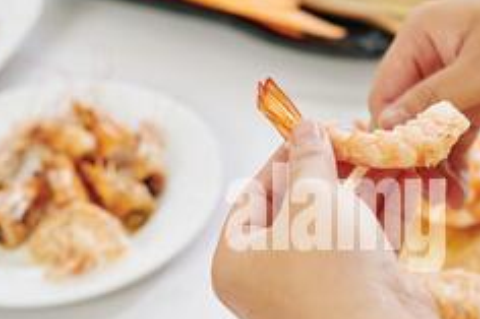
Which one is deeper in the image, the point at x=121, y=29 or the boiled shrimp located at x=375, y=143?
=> The point at x=121, y=29
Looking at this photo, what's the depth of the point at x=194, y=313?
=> 95.5 cm
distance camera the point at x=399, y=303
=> 68.7 cm
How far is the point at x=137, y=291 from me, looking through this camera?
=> 97.0 cm
